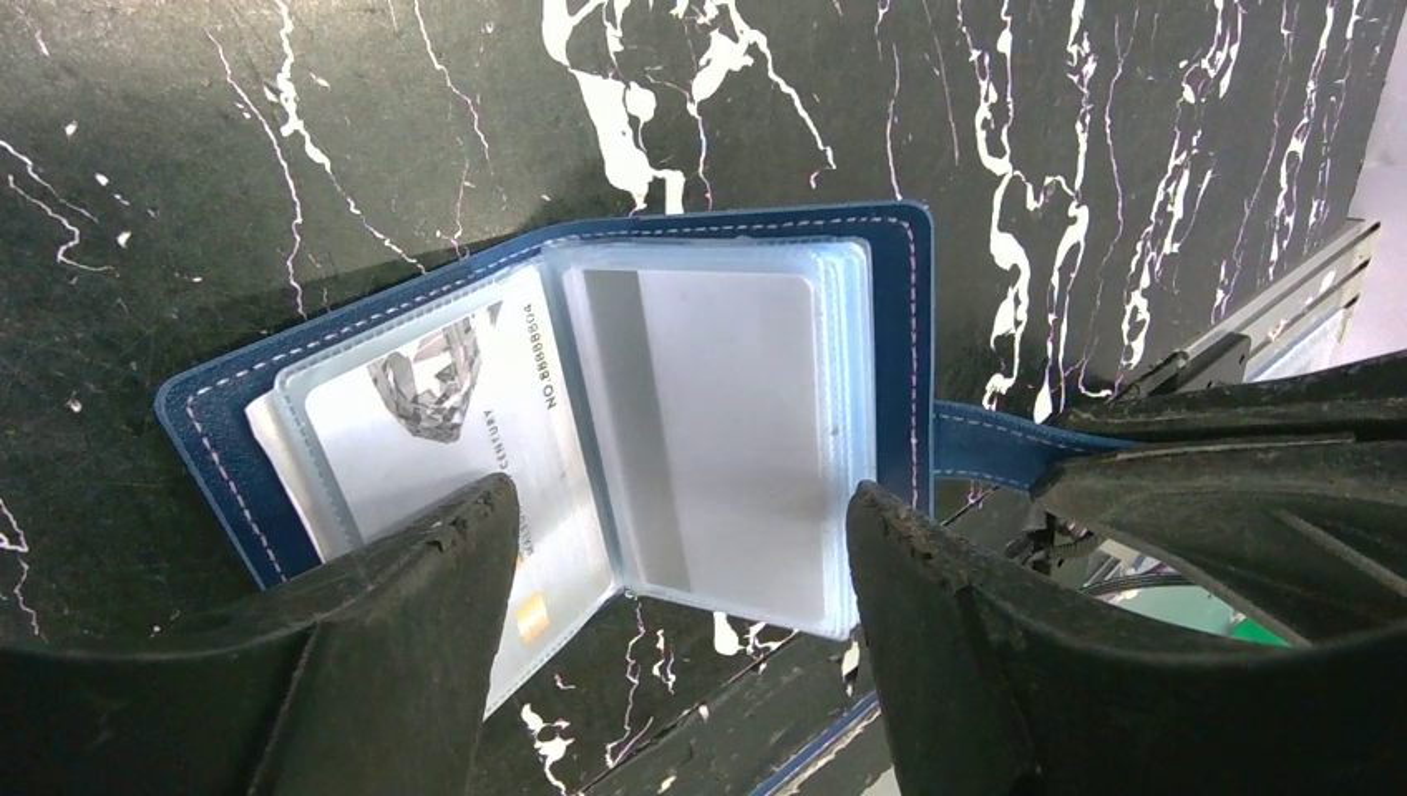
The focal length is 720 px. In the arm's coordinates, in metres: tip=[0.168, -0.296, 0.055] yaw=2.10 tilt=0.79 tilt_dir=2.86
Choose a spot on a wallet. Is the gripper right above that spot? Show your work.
Wallet: at (671, 364)
Where the gripper would land: (647, 469)
Gap right in the image ≈ 0.001 m
Gap up in the image ≈ 0.026 m
Image right, in the arm's axes = (cos(yaw), sin(yaw)) = (cos(2.10), sin(2.10)) = (-0.505, 0.863)
Image up, in the arm's axes = (-sin(yaw), cos(yaw)) = (-0.863, -0.505)
Move = gap right * image right + gap up * image up = 0.001 * (-0.505, 0.863) + 0.026 * (-0.863, -0.505) = (-0.023, -0.012) m
New position = tip + move = (0.168, -0.296) + (-0.023, -0.012) = (0.145, -0.308) m
Length of the move = sqrt((-0.023)^2 + (-0.012)^2) = 0.026 m
Lined up (within 0.02 m)? 0.026 >= 0.02, so no
